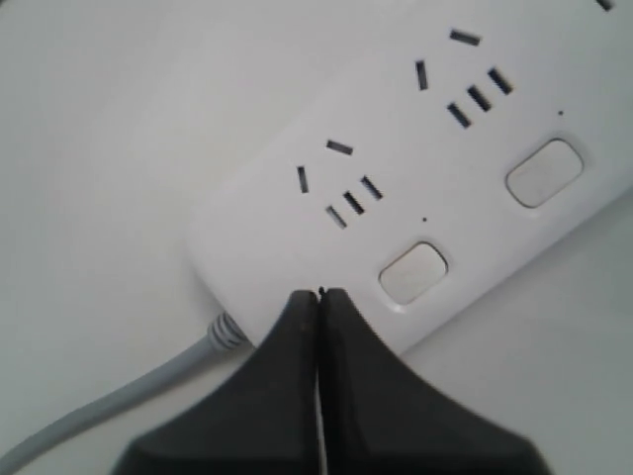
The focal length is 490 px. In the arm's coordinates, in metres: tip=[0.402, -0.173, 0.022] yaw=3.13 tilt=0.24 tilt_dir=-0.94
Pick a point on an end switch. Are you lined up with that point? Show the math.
End switch: pixel (413, 273)
Spot straight below the gripper: (337, 293)
Gap right in the image ≈ 0.022 m
Gap up in the image ≈ 0.015 m
Image right, in the arm's axes = (cos(yaw), sin(yaw)) = (cos(3.13), sin(3.13)) = (-1.000, 0.012)
Image up, in the arm's axes = (-sin(yaw), cos(yaw)) = (-0.012, -1.000)
Move = gap right × image right + gap up × image up = 0.022 × (-1.000, 0.012) + 0.015 × (-0.012, -1.000) = (-0.022, -0.015) m
Target = tip + move = (0.402, -0.173) + (-0.022, -0.015) = (0.380, -0.188) m
Distance to move = √((-0.022)² + (-0.015)²) = 0.027 m
Lined up (within 0.02 m)? 0.027 ≥ 0.02, so no
